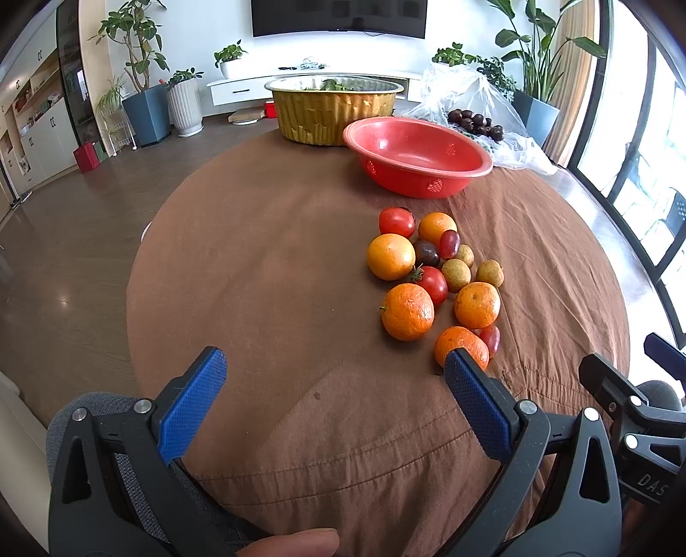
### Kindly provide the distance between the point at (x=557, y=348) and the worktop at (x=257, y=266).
approximately 29.0 cm

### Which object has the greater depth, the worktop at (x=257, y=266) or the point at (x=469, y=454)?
the worktop at (x=257, y=266)

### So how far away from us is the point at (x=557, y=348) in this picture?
approximately 17.2 cm

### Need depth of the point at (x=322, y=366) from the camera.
approximately 17.3 cm

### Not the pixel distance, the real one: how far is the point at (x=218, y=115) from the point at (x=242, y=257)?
approximately 251.4 cm

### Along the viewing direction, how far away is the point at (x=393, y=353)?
approximately 17.9 cm

